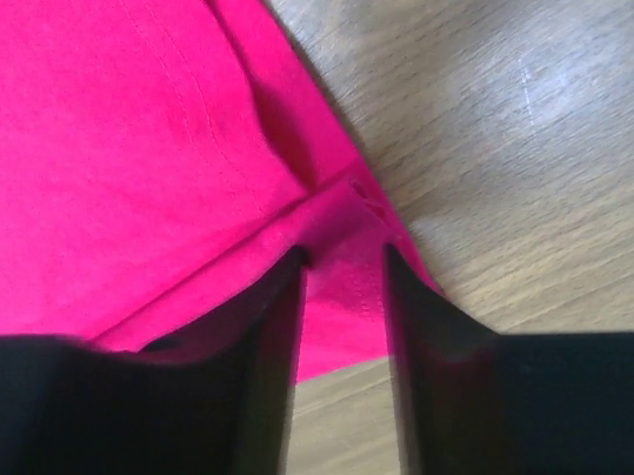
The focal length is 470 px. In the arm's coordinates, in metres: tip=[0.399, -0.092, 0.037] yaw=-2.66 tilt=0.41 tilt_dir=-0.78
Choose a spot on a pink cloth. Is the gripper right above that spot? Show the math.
Pink cloth: at (164, 148)
Going straight down, the gripper lands at: (347, 239)
Offset right in the picture ≈ -0.061 m
Offset up in the picture ≈ 0.031 m
Picture right, in the arm's axes = (cos(yaw), sin(yaw)) = (cos(-2.66), sin(-2.66)) = (-0.886, -0.463)
Picture up, in the arm's axes = (-sin(yaw), cos(yaw)) = (0.463, -0.886)
Move = offset right × picture right + offset up × picture up = -0.061 × (-0.886, -0.463) + 0.031 × (0.463, -0.886) = (0.068, 0.001) m
New position = tip + move = (0.399, -0.092) + (0.068, 0.001) = (0.467, -0.091) m
Distance to move = √(0.068² + 0.001²) = 0.068 m
Lined up (within 0.02 m)? 0.068 ≥ 0.02, so no
